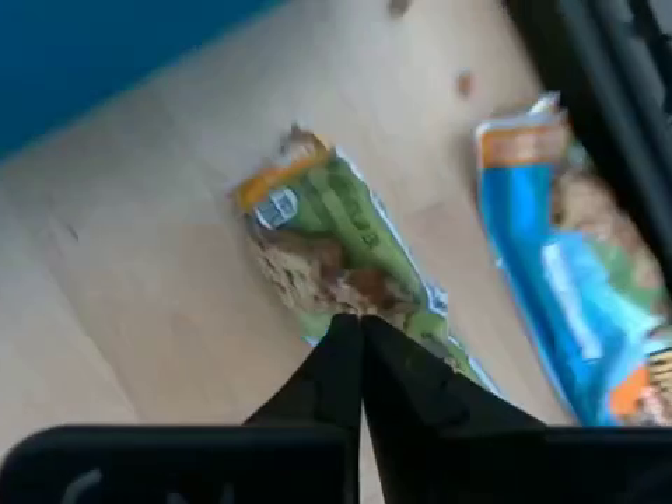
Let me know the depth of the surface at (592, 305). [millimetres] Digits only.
134
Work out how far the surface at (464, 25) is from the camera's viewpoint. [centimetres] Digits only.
14.0
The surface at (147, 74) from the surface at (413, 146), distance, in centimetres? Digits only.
7.7
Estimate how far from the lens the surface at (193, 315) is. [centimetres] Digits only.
12.0
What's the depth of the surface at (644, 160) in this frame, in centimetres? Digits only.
14.0
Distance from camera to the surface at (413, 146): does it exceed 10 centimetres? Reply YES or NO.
YES
